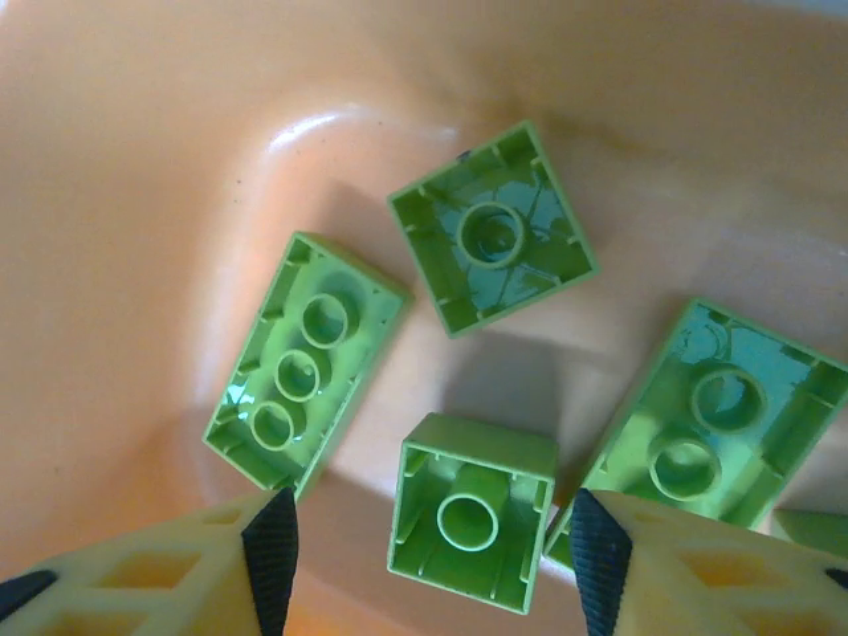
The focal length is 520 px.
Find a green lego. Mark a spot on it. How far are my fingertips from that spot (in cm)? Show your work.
Where the fingertips would meet: at (433, 516), depth ≈ 9.3 cm
Green lego: at (493, 232), depth ≈ 10.9 cm
Forward = object depth - fingertip depth = 10.9 - 9.3 = 1.6 cm
Right of the fingertips ≈ 1.3 cm
Down from the fingertips ≈ -5.4 cm
Straight-line distance = √(forward² + right² + down²) = √(1.6² + 1.3² + (-5.4)²) = 5.8 cm
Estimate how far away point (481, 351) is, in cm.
12.5
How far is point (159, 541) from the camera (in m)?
0.07
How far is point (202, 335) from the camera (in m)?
0.15
